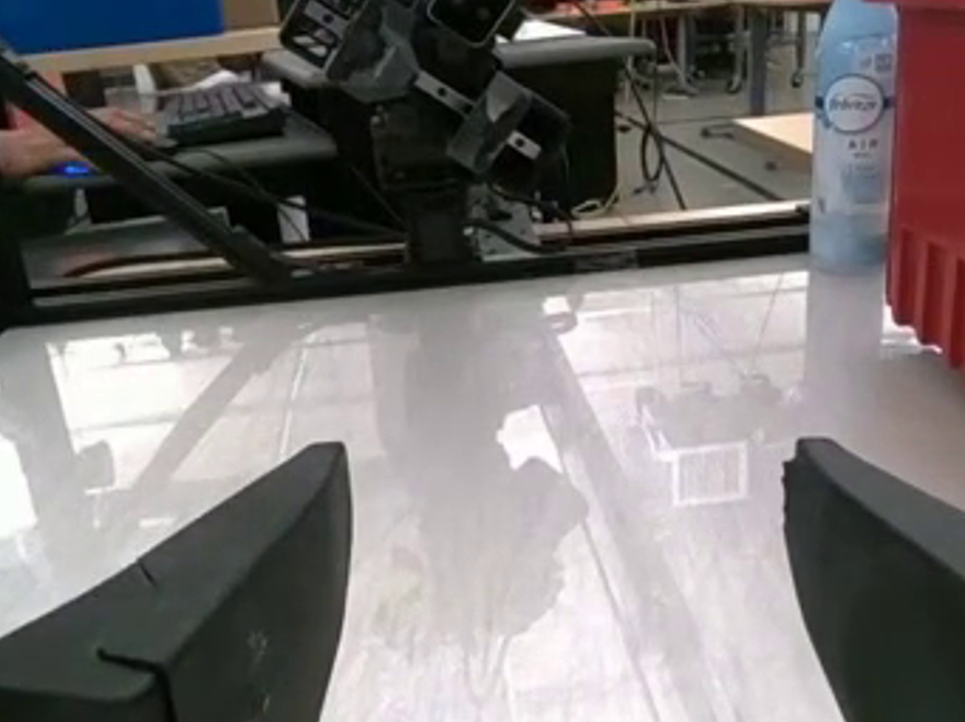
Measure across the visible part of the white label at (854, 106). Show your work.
Real size ≈ 13.0 cm
Opposite edges: (854, 43), (854, 210)
Apparent size = 210 - 43 = 167 px
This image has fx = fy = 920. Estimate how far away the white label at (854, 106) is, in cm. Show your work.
Distance = focal length × real size / apparent size = 920 × 13.0 / 167 = 71.6 cm
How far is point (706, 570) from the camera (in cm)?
39.6
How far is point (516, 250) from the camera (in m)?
0.848
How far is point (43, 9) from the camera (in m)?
2.342
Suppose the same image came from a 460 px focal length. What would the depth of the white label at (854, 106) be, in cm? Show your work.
Distance = focal length × real size / apparent size = 460 × 13.0 / 167 = 35.8 cm
